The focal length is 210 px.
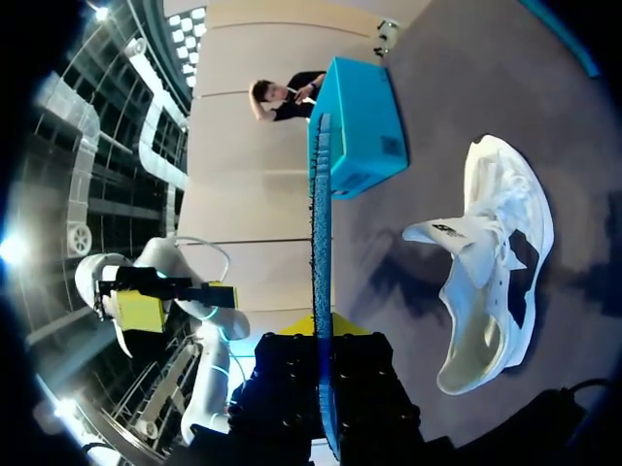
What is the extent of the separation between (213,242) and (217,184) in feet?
1.688

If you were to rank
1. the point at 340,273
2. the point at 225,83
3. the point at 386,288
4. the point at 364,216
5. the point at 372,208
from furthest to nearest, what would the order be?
the point at 225,83 → the point at 340,273 → the point at 364,216 → the point at 372,208 → the point at 386,288

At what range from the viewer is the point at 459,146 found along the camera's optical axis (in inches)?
9.58

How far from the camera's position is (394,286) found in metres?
0.459

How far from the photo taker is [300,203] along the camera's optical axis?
1.730 meters

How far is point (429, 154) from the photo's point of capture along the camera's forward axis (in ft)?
1.036

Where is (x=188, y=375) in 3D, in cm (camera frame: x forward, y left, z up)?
(442.2, 445.1, -445.3)

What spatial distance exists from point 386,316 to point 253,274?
143.0cm

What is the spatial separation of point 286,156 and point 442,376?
1.885m

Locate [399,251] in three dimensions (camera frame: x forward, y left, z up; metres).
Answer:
(0.435, -0.167, -0.029)

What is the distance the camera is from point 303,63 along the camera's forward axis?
1.430 meters

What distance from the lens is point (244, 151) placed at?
1.621 metres

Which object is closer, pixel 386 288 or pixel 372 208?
pixel 386 288

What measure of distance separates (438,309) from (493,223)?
0.233m

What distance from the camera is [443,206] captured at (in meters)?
0.298

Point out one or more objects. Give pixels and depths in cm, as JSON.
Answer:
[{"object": "shoe", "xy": [491, 282], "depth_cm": 12.7}]

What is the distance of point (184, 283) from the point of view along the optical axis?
0.197m

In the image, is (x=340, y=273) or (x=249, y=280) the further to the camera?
(x=249, y=280)
